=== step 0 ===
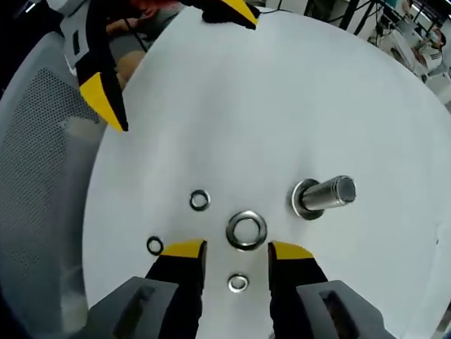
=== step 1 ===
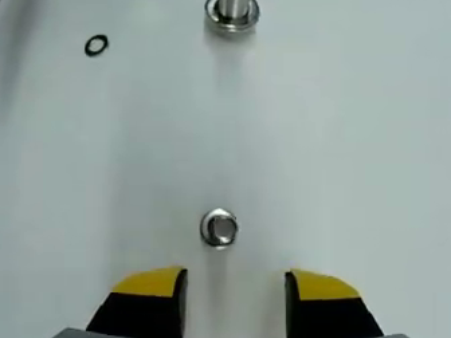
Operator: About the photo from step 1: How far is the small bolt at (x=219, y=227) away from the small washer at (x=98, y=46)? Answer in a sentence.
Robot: The distance of the small bolt at (x=219, y=227) from the small washer at (x=98, y=46) is about 146 millimeters.
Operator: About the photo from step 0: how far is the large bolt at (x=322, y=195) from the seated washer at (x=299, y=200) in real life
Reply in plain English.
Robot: Straight-line distance, the seated washer at (x=299, y=200) to the large bolt at (x=322, y=195): 33 millimeters.
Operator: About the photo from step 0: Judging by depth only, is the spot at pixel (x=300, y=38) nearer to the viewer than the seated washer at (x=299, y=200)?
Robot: Nope.
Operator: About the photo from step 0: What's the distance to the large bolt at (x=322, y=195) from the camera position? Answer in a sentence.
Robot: From the lens, the large bolt at (x=322, y=195) is about 100 millimeters away.
